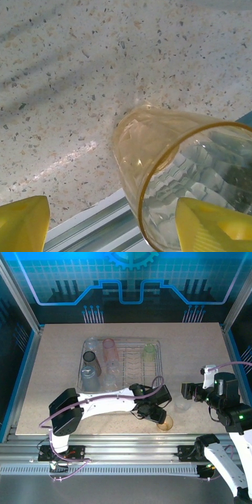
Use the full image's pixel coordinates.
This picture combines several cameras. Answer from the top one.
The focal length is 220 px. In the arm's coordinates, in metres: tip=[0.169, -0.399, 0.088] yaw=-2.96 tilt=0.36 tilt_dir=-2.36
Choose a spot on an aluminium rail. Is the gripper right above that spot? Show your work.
Aluminium rail: at (98, 229)
Spot straight below the gripper: (83, 149)
Error right in the image ≈ 0.011 m
Error up in the image ≈ -0.074 m
Image right, in the arm's axes = (cos(yaw), sin(yaw)) = (cos(-2.96), sin(-2.96)) = (-0.984, -0.181)
Image up, in the arm's axes = (-sin(yaw), cos(yaw)) = (0.181, -0.984)
Move = error right * image right + error up * image up = 0.011 * (-0.984, -0.181) + (-0.074) * (0.181, -0.984) = (-0.024, 0.071) m
Target = tip + move = (0.169, -0.399) + (-0.024, 0.071) = (0.145, -0.328) m
Length of the move = sqrt((-0.024)^2 + 0.071^2) = 0.075 m
Lined up (within 0.02 m)? 0.075 >= 0.02, so no
